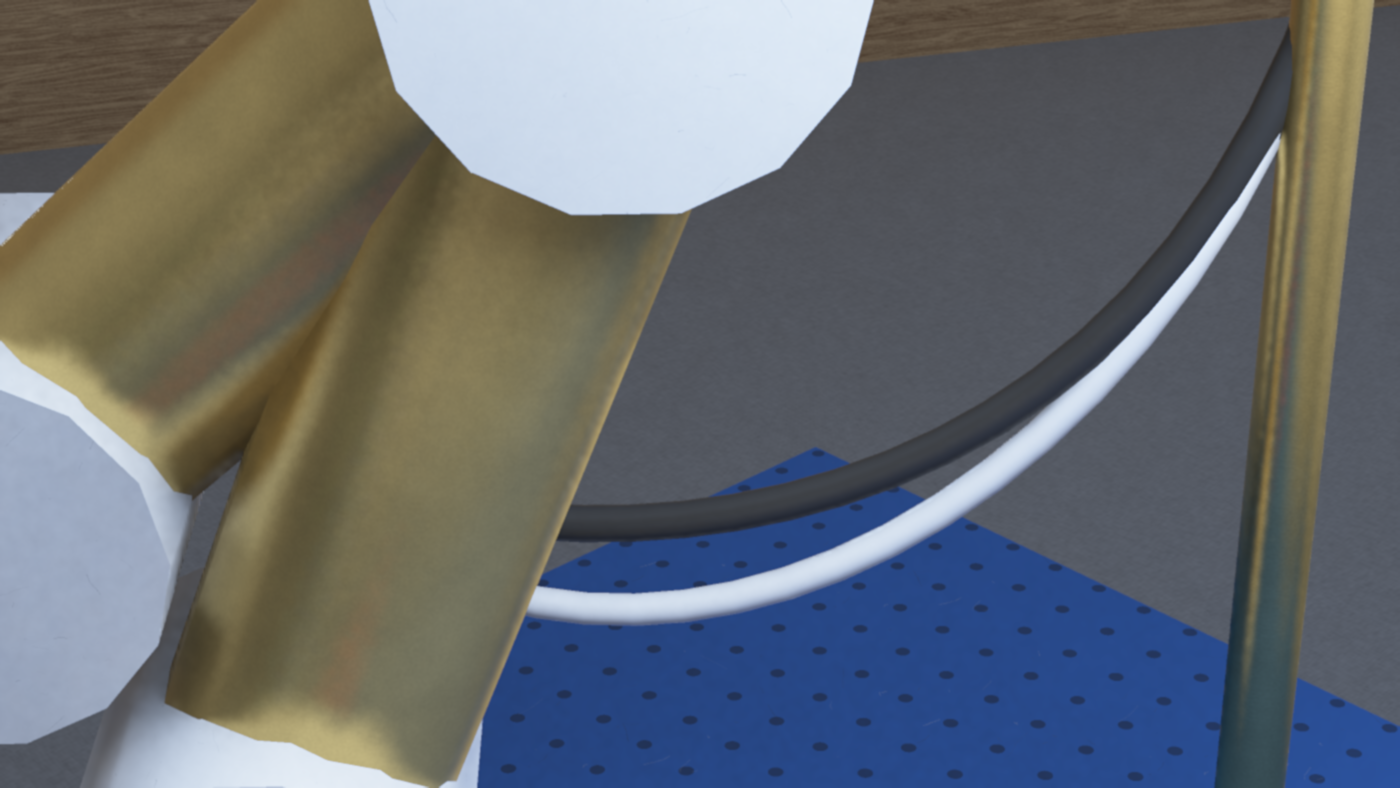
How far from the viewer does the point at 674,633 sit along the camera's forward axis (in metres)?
1.13

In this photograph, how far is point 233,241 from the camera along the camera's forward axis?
591 mm

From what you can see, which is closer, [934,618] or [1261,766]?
[1261,766]

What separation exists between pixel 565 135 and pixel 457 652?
0.502ft

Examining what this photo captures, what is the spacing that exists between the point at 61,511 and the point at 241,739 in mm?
73

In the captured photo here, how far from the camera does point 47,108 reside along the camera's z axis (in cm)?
360.5

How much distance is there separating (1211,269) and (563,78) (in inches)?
108.60

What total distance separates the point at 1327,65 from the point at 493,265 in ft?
0.92

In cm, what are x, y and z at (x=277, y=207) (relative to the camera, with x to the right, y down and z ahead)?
(-9.8, -4.3, 58.5)

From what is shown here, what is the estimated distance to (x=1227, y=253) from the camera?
3.25 meters

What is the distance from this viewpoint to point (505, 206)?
22.48 inches

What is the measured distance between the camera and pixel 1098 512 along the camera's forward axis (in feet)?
8.73

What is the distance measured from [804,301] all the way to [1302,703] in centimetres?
208.1

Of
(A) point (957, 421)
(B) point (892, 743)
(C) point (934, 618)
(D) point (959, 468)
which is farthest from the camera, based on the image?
(D) point (959, 468)

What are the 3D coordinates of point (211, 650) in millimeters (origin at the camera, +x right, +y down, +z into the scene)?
(-124, 65, 642)

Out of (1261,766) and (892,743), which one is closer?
(1261,766)

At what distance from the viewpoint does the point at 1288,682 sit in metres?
0.82

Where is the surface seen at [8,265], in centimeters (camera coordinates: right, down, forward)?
(-17.2, -3.2, 62.9)

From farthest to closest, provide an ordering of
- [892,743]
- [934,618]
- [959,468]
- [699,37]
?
[959,468], [934,618], [892,743], [699,37]

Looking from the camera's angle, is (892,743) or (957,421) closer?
(957,421)

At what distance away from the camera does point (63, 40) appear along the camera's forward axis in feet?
11.71

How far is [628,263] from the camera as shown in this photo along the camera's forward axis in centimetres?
59.0
